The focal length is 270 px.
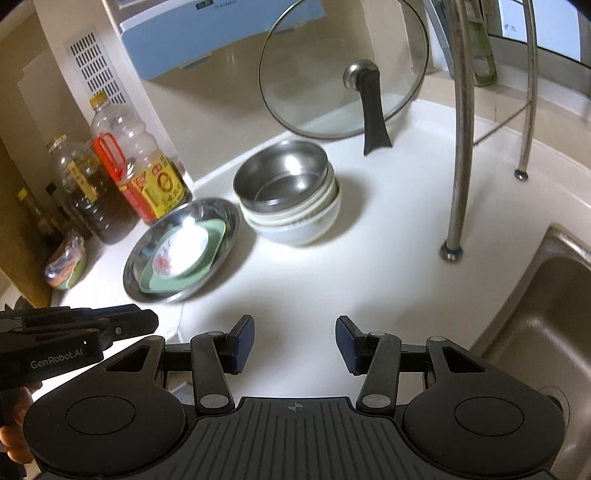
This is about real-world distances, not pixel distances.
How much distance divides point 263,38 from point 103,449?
0.53 m

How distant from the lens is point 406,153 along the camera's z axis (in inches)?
17.79

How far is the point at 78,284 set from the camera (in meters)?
0.49

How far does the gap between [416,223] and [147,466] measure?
0.37 m

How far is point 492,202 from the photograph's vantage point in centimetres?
32.1

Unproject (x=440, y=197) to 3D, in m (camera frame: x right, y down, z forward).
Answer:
(0.214, -0.084, 0.357)

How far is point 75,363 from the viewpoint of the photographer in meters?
0.11

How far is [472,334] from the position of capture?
0.742ft

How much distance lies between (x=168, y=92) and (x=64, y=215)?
0.50m

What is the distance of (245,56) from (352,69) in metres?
0.18

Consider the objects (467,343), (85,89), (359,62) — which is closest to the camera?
(467,343)

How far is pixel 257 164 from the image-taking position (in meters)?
0.34

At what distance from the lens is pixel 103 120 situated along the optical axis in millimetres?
361

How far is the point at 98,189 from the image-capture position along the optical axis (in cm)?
47.2

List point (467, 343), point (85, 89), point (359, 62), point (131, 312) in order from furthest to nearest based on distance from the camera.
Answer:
point (85, 89) > point (359, 62) > point (467, 343) > point (131, 312)

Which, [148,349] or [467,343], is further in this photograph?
[467,343]

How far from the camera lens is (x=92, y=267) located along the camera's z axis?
515mm

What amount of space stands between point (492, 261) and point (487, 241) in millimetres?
32

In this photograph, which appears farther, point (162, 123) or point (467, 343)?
point (162, 123)

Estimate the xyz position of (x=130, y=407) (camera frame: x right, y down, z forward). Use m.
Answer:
(-0.037, 0.035, 0.049)

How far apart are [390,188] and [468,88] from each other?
0.819ft

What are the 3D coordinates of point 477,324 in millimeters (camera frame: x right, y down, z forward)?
(187, 70, 231)

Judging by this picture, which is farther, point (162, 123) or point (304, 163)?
point (162, 123)
